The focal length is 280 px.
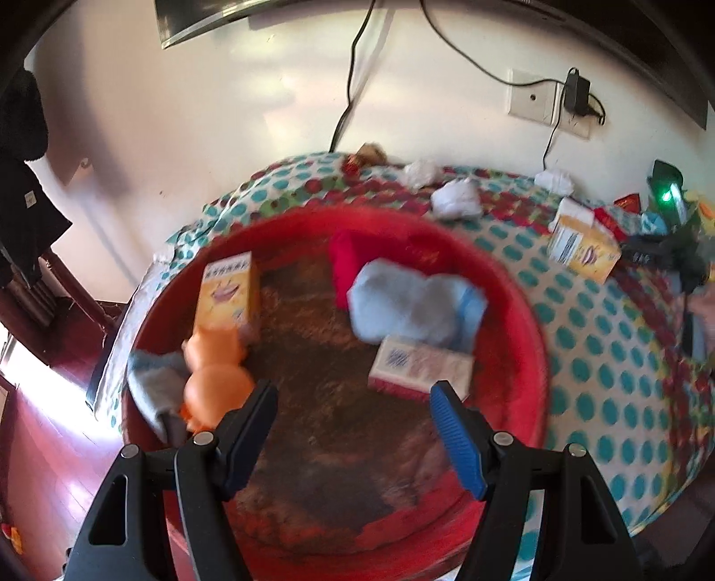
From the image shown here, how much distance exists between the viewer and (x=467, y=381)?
0.156 metres

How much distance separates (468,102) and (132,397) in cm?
55.1

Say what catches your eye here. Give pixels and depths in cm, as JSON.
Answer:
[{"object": "red basin", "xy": [527, 322], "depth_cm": 16.9}]

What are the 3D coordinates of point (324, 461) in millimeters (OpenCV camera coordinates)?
(-19, 100, 159)

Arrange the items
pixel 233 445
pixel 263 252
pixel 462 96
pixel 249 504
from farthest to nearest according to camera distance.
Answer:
pixel 462 96 → pixel 263 252 → pixel 249 504 → pixel 233 445

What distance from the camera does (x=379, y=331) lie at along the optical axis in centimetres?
18.3

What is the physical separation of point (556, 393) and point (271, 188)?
1.345ft

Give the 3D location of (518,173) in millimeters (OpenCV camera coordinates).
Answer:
(298, -245, 385)

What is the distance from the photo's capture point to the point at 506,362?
189 mm

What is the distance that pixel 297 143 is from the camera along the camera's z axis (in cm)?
41.7

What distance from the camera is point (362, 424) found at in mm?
174

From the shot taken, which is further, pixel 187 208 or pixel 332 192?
pixel 187 208

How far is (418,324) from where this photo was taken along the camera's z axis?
17.7 cm

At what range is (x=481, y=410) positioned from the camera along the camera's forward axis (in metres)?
0.170

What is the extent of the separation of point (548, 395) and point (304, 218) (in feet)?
0.891

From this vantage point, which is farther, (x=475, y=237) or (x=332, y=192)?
(x=332, y=192)

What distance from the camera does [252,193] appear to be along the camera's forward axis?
1.153 feet

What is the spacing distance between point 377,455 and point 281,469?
0.064 meters
